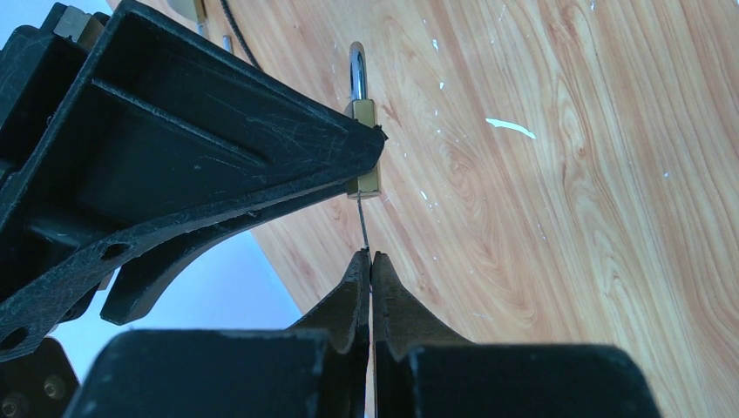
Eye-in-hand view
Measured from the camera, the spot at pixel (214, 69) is 11.1 centimeters away.
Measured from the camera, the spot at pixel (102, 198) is 10.5 centimeters away.
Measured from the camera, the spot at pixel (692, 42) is 15.8 centimeters away.
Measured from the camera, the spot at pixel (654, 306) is 23.2 centimeters away.
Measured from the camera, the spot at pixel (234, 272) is 72.1 centimeters away.
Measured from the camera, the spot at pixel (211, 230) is 15.0 centimeters away.
